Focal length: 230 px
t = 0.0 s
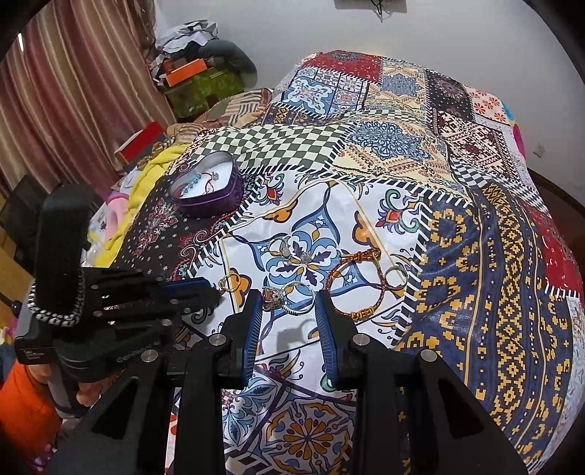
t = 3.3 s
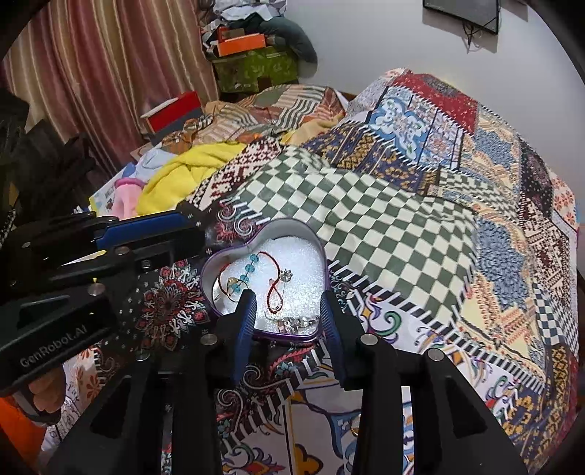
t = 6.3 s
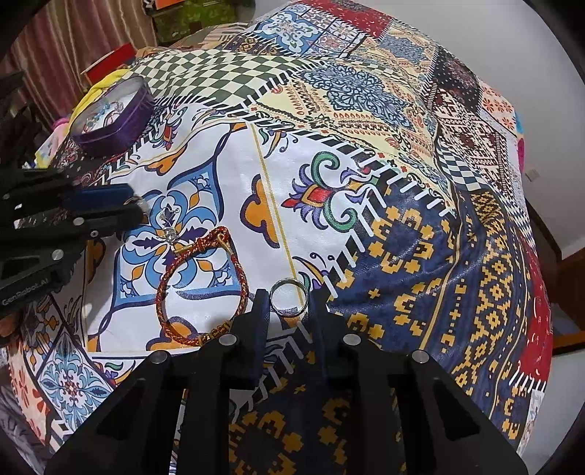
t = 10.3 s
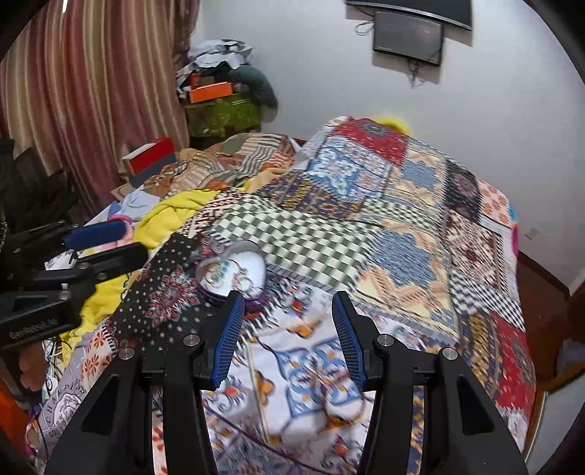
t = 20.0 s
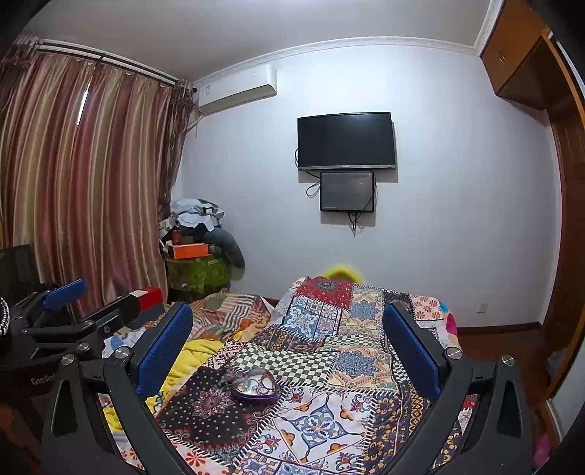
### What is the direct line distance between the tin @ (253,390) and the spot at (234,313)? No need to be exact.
33 inches

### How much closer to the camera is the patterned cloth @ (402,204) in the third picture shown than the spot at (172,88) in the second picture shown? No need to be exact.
42 inches

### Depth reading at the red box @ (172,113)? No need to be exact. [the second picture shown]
32 inches

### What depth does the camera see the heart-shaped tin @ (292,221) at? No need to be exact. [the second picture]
7 inches

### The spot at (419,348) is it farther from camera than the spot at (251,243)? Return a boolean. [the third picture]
false

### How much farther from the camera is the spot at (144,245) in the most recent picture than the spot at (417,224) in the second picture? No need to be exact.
60 inches

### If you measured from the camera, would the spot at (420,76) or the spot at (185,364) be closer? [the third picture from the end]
the spot at (185,364)

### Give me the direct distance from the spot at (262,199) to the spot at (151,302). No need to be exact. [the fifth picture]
47 inches

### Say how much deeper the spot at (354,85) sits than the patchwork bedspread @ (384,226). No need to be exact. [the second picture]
39 inches

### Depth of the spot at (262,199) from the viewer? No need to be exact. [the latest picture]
74 inches

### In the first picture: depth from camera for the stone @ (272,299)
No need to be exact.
7 inches

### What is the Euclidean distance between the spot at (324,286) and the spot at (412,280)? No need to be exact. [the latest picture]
37 inches

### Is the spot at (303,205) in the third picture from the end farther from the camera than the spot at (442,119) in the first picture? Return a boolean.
false

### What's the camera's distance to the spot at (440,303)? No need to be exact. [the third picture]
4 inches

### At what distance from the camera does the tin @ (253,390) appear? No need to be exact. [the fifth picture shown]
16 inches

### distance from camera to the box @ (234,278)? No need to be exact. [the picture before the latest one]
12 inches

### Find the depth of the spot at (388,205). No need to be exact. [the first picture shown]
8 inches

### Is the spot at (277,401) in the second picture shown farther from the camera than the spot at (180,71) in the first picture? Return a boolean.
false

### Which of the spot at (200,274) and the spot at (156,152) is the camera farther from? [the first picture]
the spot at (156,152)

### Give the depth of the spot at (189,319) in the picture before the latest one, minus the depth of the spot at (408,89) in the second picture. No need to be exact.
-4 inches

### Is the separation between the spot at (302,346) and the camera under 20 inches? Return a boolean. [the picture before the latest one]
true

